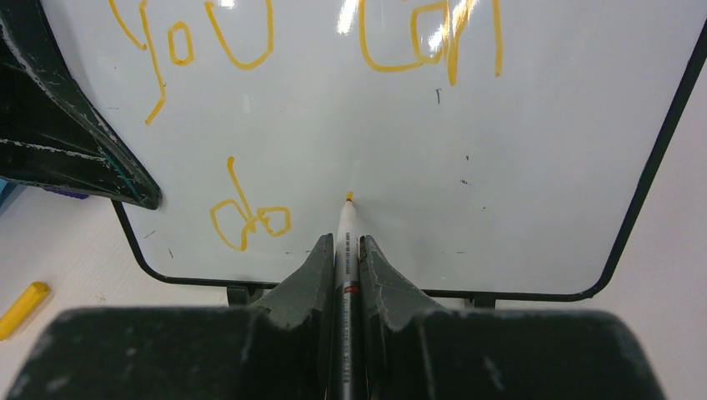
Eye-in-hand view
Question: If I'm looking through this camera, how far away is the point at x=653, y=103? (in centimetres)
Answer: 17.3

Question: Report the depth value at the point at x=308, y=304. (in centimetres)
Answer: 7.8

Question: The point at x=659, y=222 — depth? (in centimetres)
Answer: 28.0

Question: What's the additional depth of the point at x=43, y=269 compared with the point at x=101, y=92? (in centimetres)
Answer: 8.2

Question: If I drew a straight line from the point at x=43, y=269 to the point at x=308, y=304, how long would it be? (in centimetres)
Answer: 30.7

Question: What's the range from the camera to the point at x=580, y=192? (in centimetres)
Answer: 19.9

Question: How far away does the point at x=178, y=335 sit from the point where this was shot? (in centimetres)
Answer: 3.3

